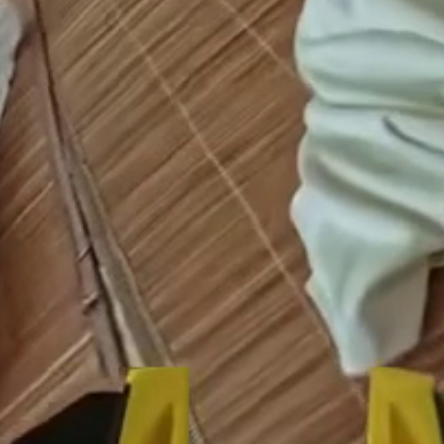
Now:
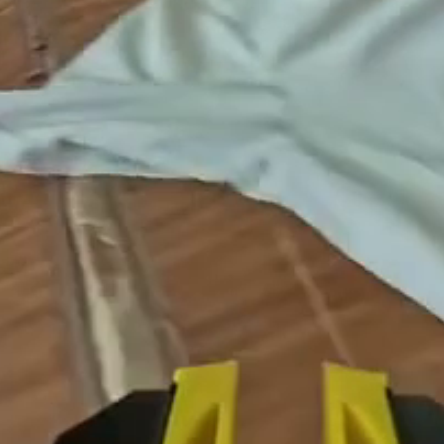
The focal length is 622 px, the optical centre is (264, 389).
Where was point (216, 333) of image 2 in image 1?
out of view
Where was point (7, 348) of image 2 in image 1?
out of view
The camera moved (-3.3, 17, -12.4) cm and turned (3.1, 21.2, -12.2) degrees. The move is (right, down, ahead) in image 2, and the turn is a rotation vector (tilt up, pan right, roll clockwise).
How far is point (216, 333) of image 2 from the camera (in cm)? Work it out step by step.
Match in image 1: out of view, so can't triangulate
Depth ≈ 31.8 cm
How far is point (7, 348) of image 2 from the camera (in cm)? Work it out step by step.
Match in image 1: out of view, so can't triangulate
Depth ≈ 33.3 cm
